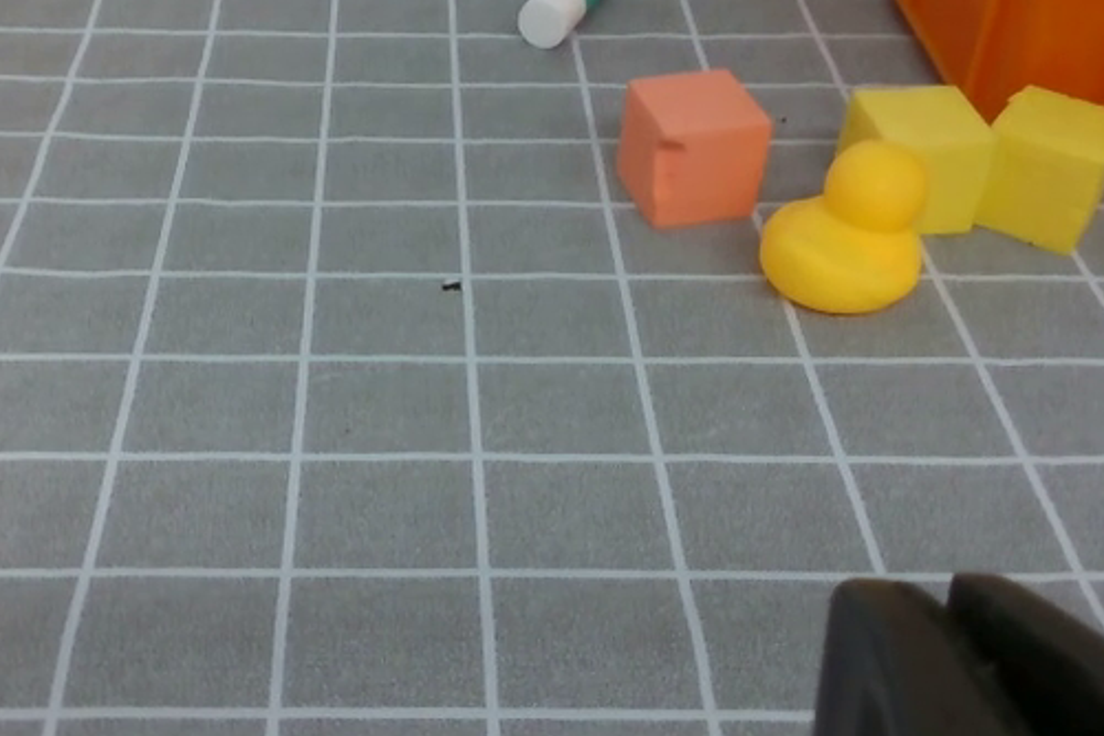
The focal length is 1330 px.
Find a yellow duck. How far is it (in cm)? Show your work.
Position in the image: (842, 250)
Endpoints: (837, 314), (848, 149)
Span in the image = √((848 − 837)² + (314 − 149)²) = 165 px
Real span ≈ 5.4 cm
Depth = focal length × real span ÷ span in the image = 1330 × 5.4 ÷ 165 = 43.5 cm
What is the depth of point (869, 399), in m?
0.396
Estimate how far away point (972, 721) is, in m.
0.086
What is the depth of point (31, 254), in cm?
45.1
